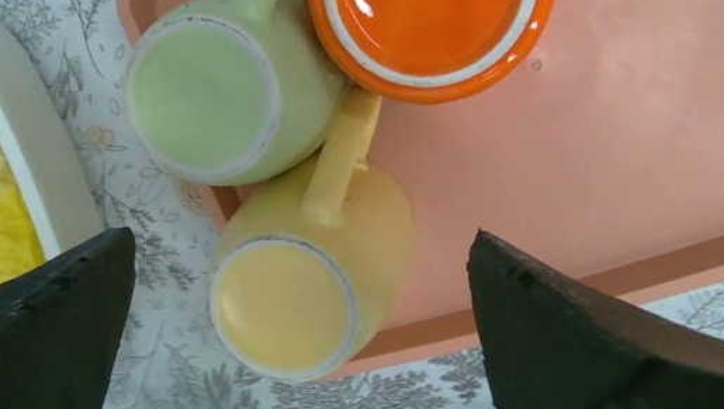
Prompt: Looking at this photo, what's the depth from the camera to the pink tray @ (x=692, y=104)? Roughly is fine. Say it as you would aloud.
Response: Twenty-eight centimetres

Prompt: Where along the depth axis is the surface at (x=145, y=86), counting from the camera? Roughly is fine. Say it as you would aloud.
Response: Twenty centimetres

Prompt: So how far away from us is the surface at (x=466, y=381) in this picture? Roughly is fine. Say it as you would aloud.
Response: Thirty-four centimetres

